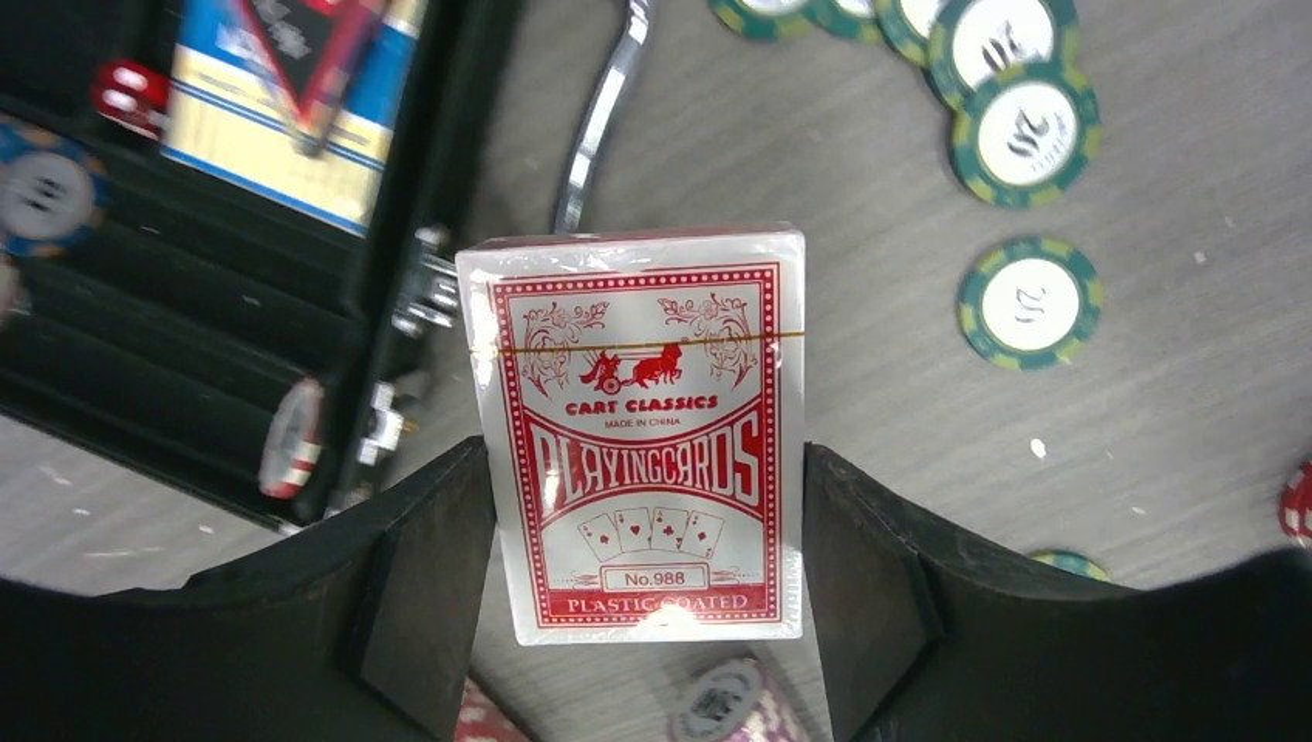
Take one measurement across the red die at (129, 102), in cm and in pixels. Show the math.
True span ≈ 1.9 cm
Opposite edges: (119, 124), (147, 69)
Apparent span = √((147 - 119)² + (124 - 69)²) = 62 px
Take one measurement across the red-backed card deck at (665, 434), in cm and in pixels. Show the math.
True span ≈ 6.3 cm
Opposite edges: (486, 439), (801, 431)
Apparent span = √((801 - 486)² + (439 - 431)²) = 315 px
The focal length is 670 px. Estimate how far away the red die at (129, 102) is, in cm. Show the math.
Distance from the camera = focal length · true span / apparent span = 670 · 1.9 / 62 = 20.5 cm
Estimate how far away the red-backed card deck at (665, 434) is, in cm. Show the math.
Distance from the camera = focal length · true span / apparent span = 670 · 6.3 / 315 = 13.4 cm
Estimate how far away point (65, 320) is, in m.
0.24
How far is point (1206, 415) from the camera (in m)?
0.20
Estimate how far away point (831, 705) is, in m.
0.12
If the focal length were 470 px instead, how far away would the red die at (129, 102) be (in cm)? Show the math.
Distance from the camera = focal length · true span / apparent span = 470 · 1.9 / 62 = 14.4 cm
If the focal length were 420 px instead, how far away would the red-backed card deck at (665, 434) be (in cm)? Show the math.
Distance from the camera = focal length · true span / apparent span = 420 · 6.3 / 315 = 8.4 cm
